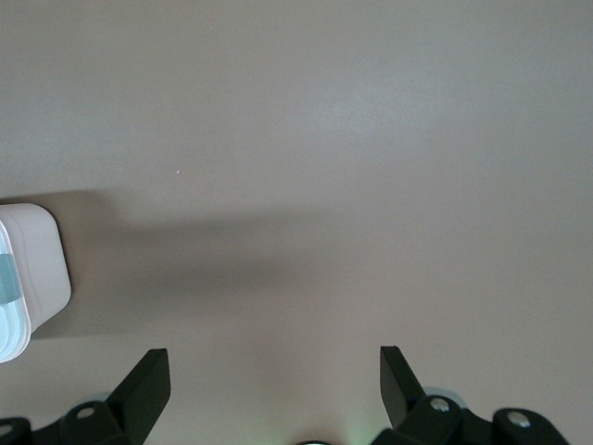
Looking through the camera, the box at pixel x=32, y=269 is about 52.5 cm away.
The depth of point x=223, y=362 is 65.5 cm.
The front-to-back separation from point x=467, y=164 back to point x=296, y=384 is 9.0 cm.
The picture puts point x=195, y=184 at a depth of 59.4 cm.
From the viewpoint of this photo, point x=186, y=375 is 66.4 cm away.
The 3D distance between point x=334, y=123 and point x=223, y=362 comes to 46.2 cm.
